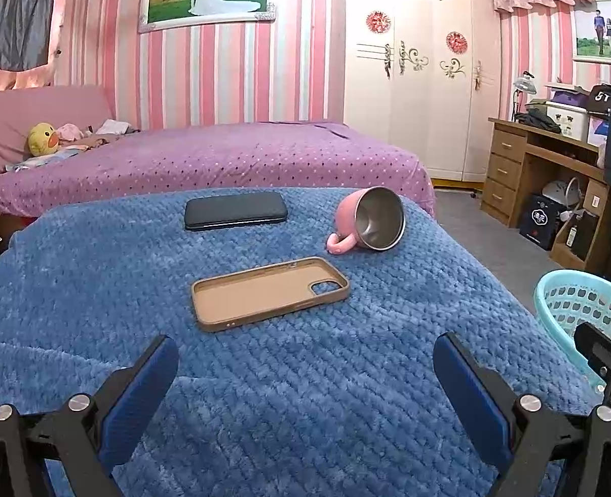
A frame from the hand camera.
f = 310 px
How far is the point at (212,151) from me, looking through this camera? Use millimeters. The depth is 1149 mm.
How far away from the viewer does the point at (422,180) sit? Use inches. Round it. Close to 44 in.
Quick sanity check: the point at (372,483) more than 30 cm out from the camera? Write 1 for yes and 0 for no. 0
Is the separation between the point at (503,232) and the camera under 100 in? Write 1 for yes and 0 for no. 1
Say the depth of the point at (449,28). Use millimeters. Its depth is about 2033 mm.
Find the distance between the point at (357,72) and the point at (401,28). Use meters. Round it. The distance is about 0.59 m.
